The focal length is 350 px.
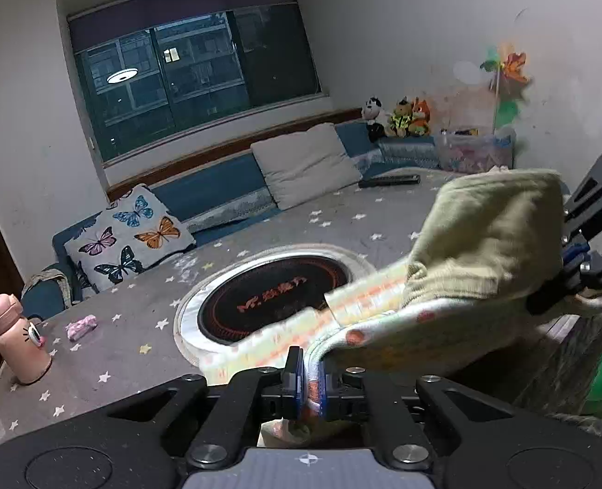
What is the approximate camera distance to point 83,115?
194.7 cm

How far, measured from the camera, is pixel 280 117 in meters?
2.819

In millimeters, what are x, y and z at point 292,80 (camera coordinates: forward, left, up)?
(2949, 87, 1529)

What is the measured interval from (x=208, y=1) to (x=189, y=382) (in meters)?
3.227

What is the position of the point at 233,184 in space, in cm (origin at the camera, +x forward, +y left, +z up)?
(208.4, 41.6, 37.2)

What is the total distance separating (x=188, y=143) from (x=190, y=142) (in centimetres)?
2.3

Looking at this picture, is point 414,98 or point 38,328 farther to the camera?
point 414,98

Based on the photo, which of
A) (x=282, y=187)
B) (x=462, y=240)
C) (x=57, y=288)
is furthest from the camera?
(x=282, y=187)

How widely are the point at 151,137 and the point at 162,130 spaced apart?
0.332 ft

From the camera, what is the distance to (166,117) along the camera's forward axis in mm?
2567

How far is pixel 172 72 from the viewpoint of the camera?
97.91 inches

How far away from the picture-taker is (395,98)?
2295 mm

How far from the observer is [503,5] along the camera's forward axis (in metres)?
1.204

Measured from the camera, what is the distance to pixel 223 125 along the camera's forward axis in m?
2.621

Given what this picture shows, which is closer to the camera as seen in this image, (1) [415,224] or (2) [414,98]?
(1) [415,224]

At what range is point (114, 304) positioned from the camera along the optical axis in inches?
24.24

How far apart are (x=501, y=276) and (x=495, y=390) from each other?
0.486ft

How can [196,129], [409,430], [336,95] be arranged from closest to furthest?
[409,430], [196,129], [336,95]

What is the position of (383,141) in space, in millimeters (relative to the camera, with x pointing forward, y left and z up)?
(2329, -578, 738)

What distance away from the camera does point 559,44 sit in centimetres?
106.3

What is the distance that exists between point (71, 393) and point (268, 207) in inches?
71.77

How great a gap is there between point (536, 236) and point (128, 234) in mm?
1812

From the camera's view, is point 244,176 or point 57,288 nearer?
point 57,288
